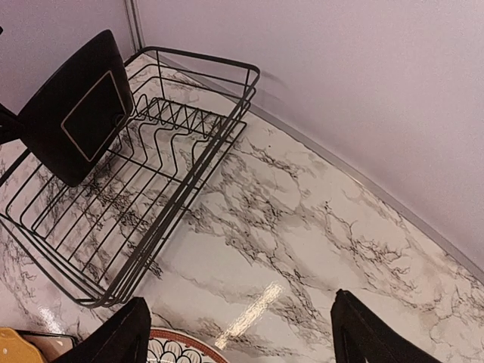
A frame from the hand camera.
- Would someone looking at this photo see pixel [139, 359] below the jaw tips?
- Yes.
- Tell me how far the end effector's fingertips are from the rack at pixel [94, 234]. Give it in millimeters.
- Approximately 330 millimeters.
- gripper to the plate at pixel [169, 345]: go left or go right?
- Left.
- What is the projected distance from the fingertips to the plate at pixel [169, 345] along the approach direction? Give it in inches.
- Approximately 3.0 inches.
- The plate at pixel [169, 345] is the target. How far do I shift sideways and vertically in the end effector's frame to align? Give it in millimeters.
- 77 millimeters left, then 189 millimeters down.
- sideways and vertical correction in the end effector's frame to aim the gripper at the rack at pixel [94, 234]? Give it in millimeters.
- 212 millimeters left, then 139 millimeters down.
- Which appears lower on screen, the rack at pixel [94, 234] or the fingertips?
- The fingertips.
